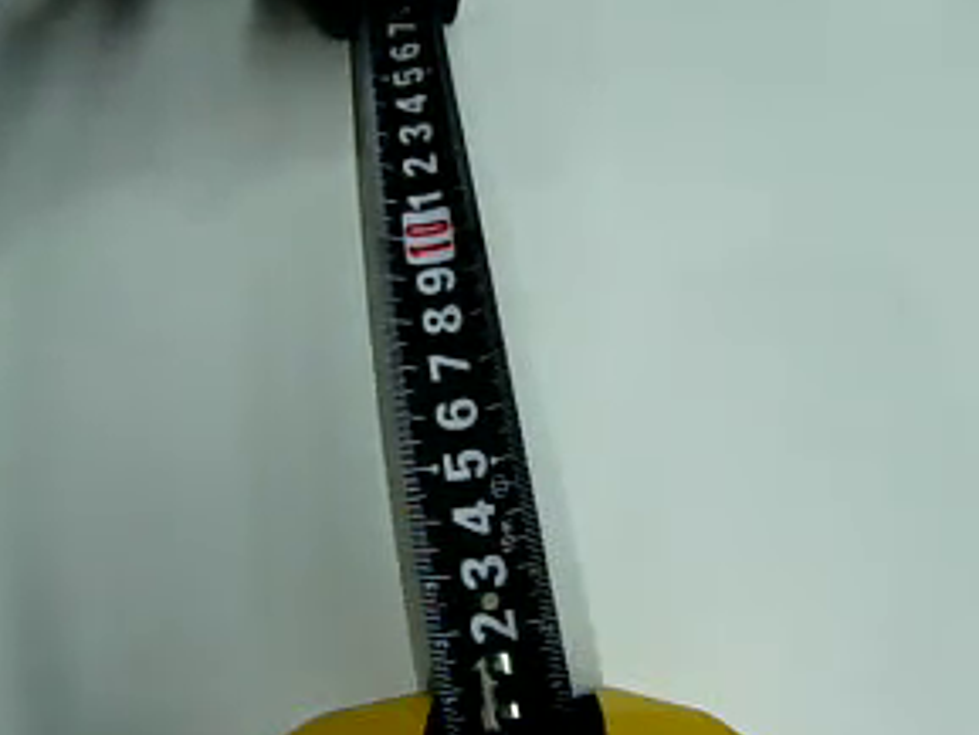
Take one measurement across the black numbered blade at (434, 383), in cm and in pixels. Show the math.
Real size ≈ 2.3 cm
Edge pixels: (384, 393), (507, 370)
Apparent size = √((507 - 384)² + (393 - 370)²) = 125 px
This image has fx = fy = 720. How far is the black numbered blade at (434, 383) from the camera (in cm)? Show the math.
Depth = focal length · real size / apparent size = 720 · 2.3 / 125 = 13.2 cm
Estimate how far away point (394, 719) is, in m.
0.090
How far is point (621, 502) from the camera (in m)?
0.138
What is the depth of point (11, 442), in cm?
14.3
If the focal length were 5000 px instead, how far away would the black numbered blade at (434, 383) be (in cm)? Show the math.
Depth = focal length · real size / apparent size = 5000 · 2.3 / 125 = 92.0 cm
